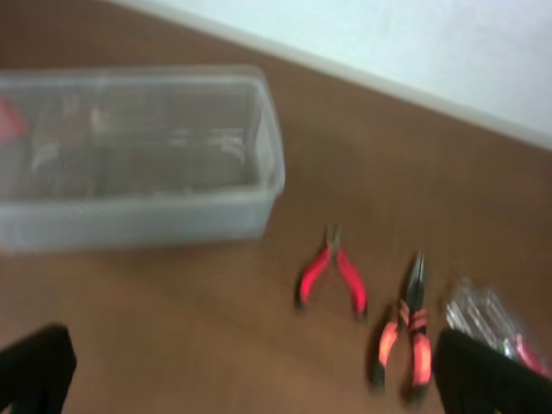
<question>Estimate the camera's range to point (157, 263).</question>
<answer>16.1 inches from the camera.</answer>
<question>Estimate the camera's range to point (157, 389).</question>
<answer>13.3 inches from the camera.</answer>
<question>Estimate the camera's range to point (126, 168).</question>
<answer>18.7 inches from the camera.</answer>
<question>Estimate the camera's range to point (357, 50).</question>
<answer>24.7 inches from the camera.</answer>
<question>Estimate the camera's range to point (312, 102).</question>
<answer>23.6 inches from the camera.</answer>
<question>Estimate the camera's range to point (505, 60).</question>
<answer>21.9 inches from the camera.</answer>
